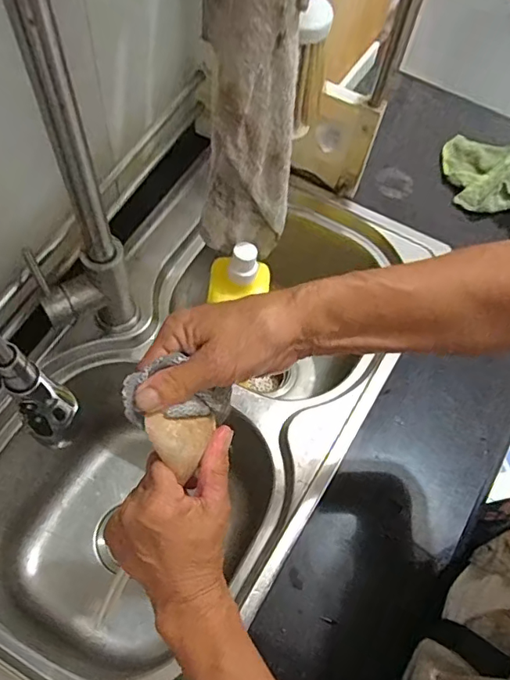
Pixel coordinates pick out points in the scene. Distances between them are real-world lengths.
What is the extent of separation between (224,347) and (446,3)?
1.821 m

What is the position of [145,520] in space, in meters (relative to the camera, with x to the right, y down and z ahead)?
(-0.073, 0.122, 0.317)

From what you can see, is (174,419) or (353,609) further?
(353,609)

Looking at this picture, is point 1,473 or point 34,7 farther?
point 1,473

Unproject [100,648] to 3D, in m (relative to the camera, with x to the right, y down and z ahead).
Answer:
(-0.195, 0.389, 0.556)

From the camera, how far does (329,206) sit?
30.29 inches

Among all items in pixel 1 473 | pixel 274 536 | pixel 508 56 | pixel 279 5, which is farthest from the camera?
pixel 508 56

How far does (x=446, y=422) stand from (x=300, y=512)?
0.211m

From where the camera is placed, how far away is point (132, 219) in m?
0.797

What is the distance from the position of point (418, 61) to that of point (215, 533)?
191.6 centimetres

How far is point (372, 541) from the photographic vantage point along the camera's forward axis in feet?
1.689

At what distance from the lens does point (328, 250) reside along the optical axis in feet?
3.083

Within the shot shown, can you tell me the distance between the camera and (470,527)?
0.533 m

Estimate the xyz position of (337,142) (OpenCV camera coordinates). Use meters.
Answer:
(0.101, -0.233, 0.739)

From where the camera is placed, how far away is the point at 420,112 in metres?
0.920

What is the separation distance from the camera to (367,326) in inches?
14.20

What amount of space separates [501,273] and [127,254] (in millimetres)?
457

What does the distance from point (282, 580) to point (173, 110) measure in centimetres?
62.0

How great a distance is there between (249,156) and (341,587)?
0.423 m

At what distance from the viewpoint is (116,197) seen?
72.4 cm

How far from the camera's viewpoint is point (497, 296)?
13.97 inches

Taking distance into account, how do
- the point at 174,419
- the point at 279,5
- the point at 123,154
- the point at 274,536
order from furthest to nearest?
the point at 123,154
the point at 274,536
the point at 279,5
the point at 174,419

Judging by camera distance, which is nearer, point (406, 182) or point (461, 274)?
point (461, 274)
